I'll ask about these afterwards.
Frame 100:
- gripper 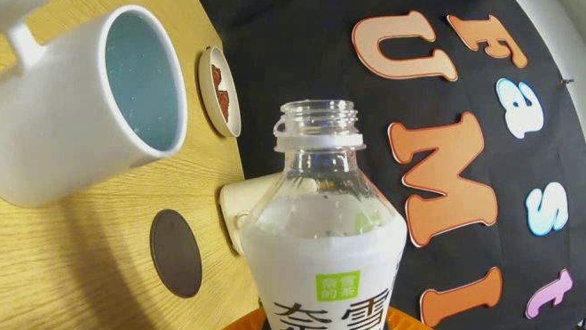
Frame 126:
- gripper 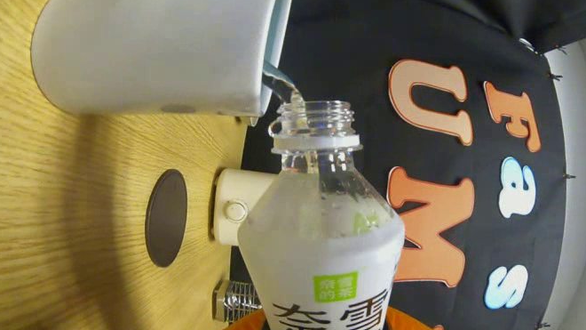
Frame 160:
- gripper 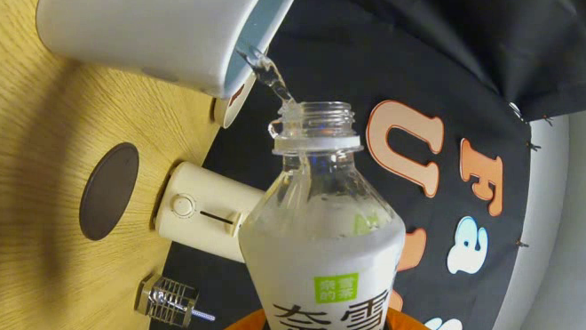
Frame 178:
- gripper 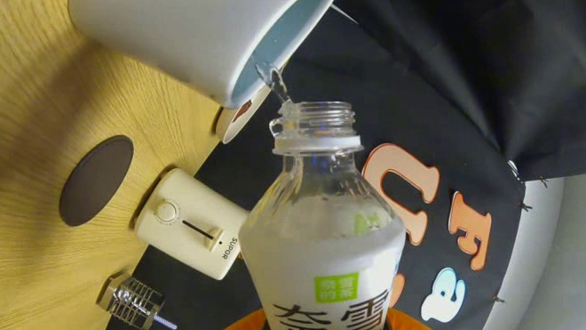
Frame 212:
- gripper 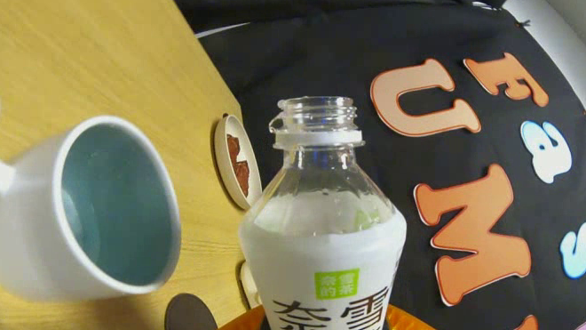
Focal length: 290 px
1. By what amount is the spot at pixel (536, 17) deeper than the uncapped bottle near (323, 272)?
Roughly 89.5 cm.
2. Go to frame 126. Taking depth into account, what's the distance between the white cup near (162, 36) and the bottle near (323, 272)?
~8.0 cm
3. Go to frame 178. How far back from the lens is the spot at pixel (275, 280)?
Roughly 8.2 cm.
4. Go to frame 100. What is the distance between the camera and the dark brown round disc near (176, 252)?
About 19.5 cm from the camera.
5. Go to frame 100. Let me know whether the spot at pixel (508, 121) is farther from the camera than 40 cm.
Yes
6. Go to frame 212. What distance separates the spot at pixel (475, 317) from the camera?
Roughly 49.2 cm from the viewpoint.
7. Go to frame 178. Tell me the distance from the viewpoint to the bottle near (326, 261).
I'd say 7.5 cm.
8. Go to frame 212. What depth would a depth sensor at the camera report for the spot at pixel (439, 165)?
Its depth is about 64.8 cm.
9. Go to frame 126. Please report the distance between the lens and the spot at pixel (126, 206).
Around 13.2 cm.
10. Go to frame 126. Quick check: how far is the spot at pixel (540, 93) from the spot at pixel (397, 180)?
Best guess: 95.1 cm.
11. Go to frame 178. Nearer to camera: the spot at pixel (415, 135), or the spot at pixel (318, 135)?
the spot at pixel (318, 135)
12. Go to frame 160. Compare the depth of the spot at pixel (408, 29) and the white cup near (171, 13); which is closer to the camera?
The white cup near (171, 13) is closer to the camera.
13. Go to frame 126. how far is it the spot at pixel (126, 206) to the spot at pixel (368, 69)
About 77.0 cm, straight-line.
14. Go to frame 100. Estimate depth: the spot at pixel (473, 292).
About 62.2 cm from the camera.
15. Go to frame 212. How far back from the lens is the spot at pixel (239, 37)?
Maybe 89.6 cm.
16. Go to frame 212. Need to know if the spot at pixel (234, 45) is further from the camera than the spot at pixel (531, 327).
Yes
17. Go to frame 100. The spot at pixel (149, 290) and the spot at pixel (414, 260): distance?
About 64.8 cm.
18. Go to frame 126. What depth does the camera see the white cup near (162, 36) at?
Somewhere near 5.4 cm.
